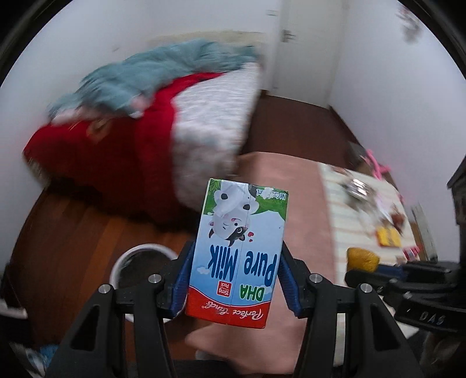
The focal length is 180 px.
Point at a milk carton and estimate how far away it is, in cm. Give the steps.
Pixel: (240, 235)
Opposite edges: (195, 247), (279, 261)
Apparent size = sqrt((279 - 195)^2 + (261 - 247)^2) = 85 px
Physical size: about 4.6 cm
Depth = focal length * physical size / apparent size = 180 * 4.6 / 85 = 9.7 cm
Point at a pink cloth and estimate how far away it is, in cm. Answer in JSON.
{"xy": [246, 349], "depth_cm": 21.7}
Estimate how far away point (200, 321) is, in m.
0.582
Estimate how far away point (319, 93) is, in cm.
203.1
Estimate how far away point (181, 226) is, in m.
0.855
